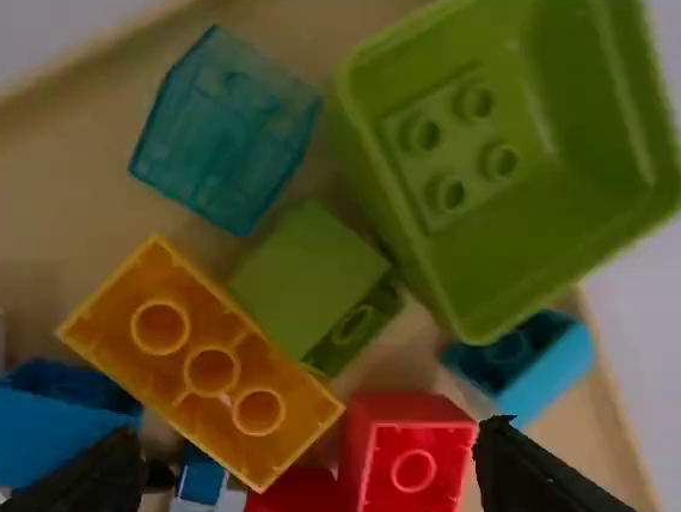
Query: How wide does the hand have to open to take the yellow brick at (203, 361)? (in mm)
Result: Best guess: 32 mm.
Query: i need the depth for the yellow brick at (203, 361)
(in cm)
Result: Looks like 11.8 cm.
